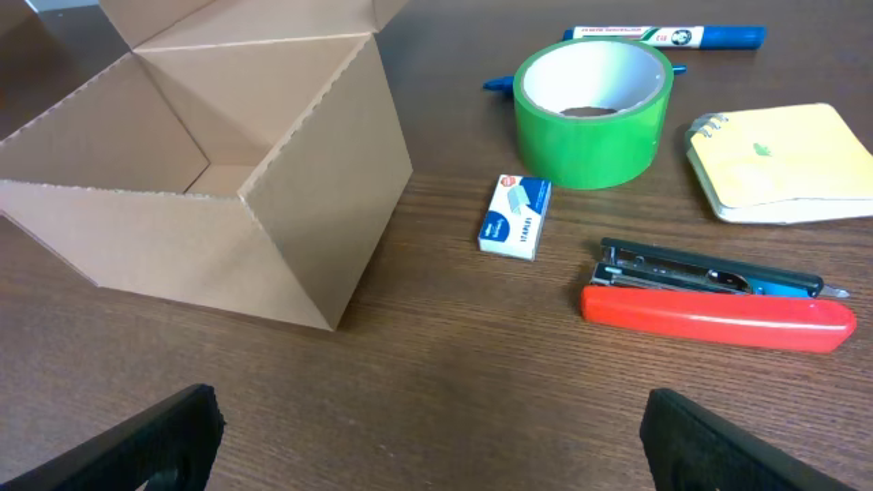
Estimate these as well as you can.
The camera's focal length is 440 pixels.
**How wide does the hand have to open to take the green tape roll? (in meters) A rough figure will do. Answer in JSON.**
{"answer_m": 0.08}

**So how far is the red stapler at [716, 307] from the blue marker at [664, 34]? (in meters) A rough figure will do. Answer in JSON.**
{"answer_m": 0.24}

